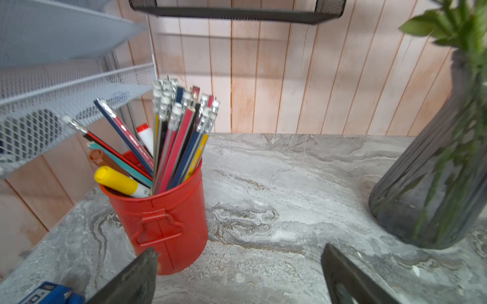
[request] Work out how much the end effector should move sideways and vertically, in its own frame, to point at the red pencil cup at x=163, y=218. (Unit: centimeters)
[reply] 6.5 centimeters to the left, then 2.5 centimeters down
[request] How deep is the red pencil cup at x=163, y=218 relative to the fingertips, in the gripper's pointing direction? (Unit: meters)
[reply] around 0.047 meters
